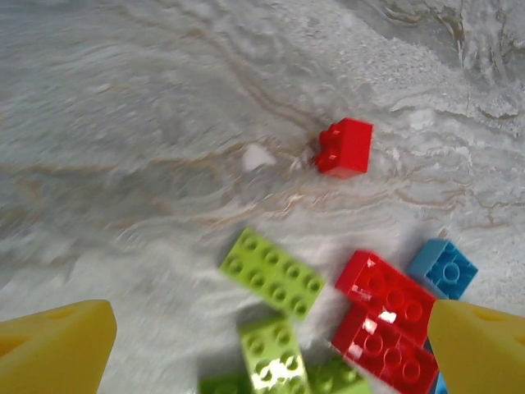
(1) Turned a quarter turn counterclockwise, would the red plastic brick at column 369, row 281 sit above the lime green brick at column 290, row 286 in the picture?
1) no
2) yes
Solution: 2) yes
(2) If a wiper moved leftward across the whole photo, which would it pass later, the red plastic brick at column 369, row 281 or the lime green brick at column 290, row 286?
1) the red plastic brick
2) the lime green brick
Solution: 2) the lime green brick
